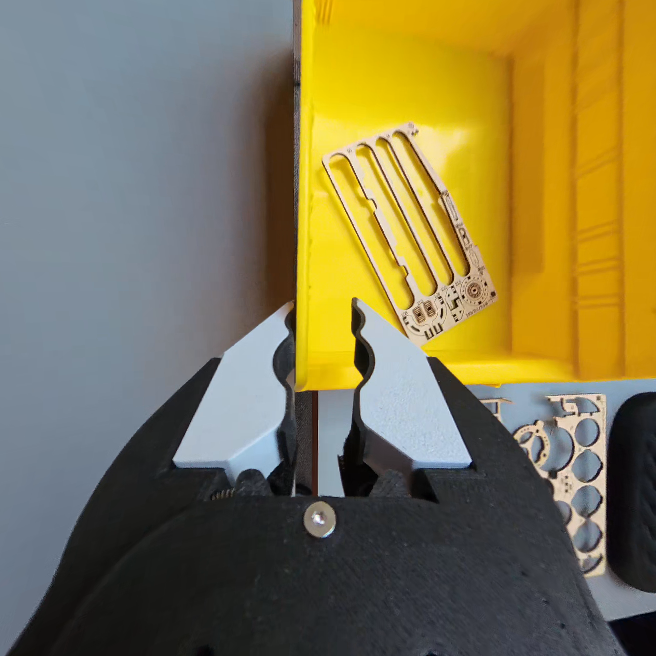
Q1. Can you tell how far pixel 440,438 is from the camera? Use mm. Leave out the unit.
A1. 68

Q2. Can you tell how far pixel 557,324 is from the camera? Use mm. Leave out the unit.
A2. 207

Q3. Can you tell how far pixel 29,75 is from the camera? Use mm. Leave out the unit.
A3. 193

Q4. Can you tell how far pixel 298,377 is from the camera? Use mm. Leave out the unit.
A4. 125

